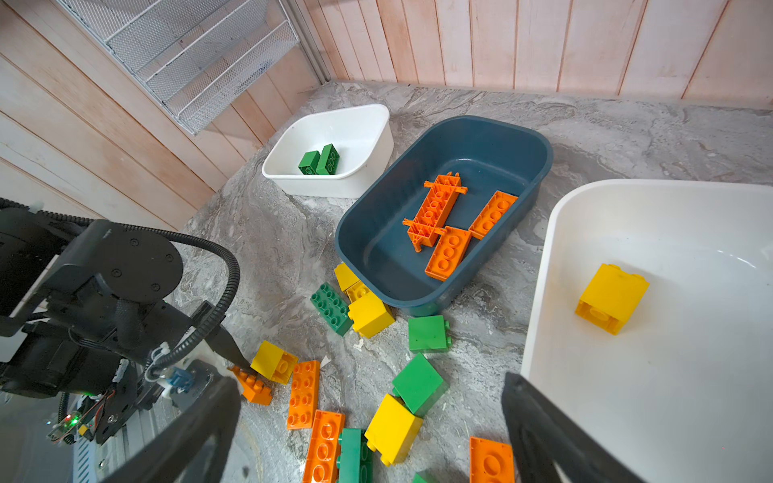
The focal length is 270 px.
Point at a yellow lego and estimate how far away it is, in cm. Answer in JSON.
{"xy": [610, 299], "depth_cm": 21.8}
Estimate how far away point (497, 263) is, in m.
0.306
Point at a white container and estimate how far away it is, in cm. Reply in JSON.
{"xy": [355, 128], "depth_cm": 52.3}
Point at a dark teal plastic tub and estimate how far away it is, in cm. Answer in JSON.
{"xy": [500, 156], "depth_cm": 35.2}
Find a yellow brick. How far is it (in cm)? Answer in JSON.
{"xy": [368, 312], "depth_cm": 30.3}
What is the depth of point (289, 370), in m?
0.337
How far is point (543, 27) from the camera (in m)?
0.393
